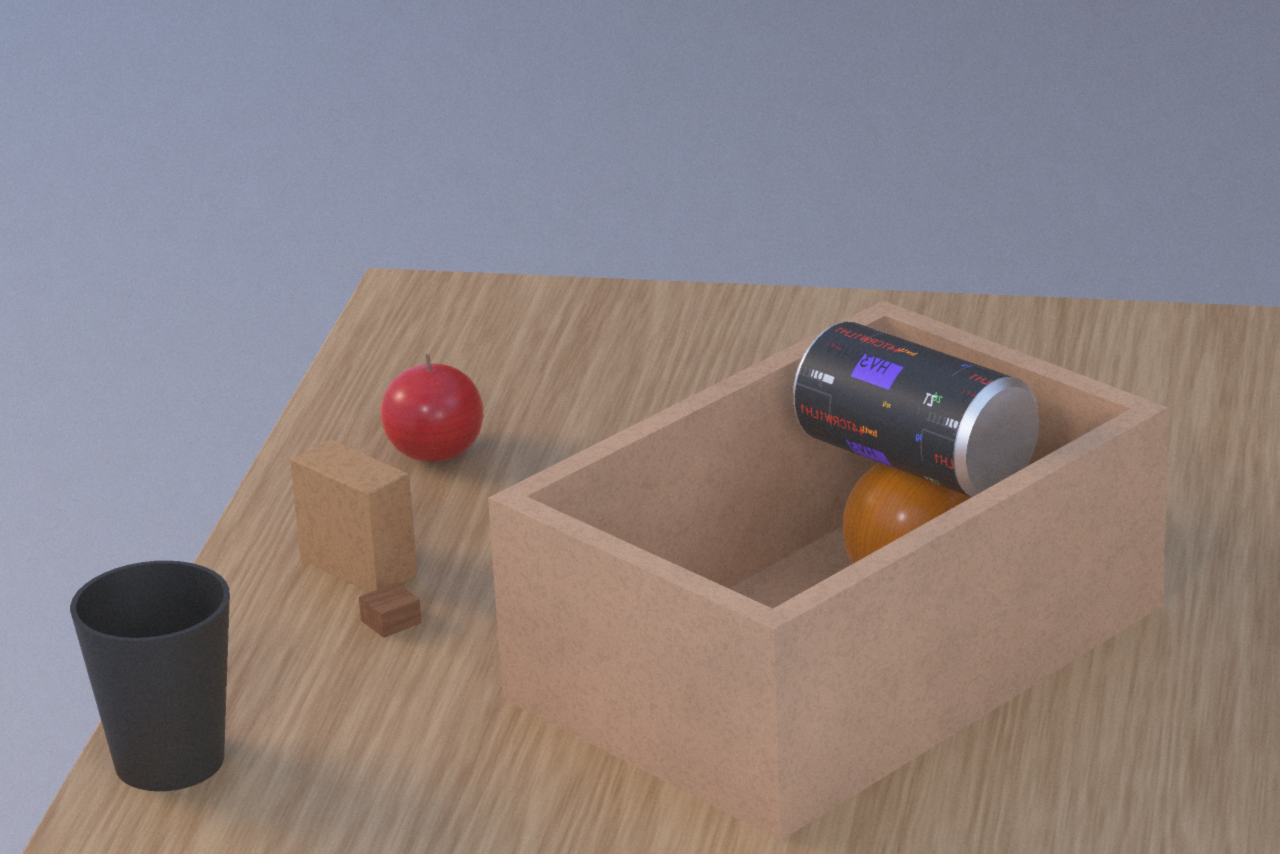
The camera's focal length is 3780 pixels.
estimated depth of the cup located at (158, 669) (feet) = 6.1
camera depth of the block located at (390, 610) (feet) = 6.7
the can located at (915, 408) z distance from camera (feet) = 6.4
3D distance between the can located at (915, 408) and point (181, 778) (feet) = 1.4
camera distance point (199, 310) minus point (181, 778) (feet) = 6.6
viewer distance to the box located at (354, 516) (feet) = 6.8
distance the box located at (354, 516) to the block located at (390, 610) (feet) = 0.2
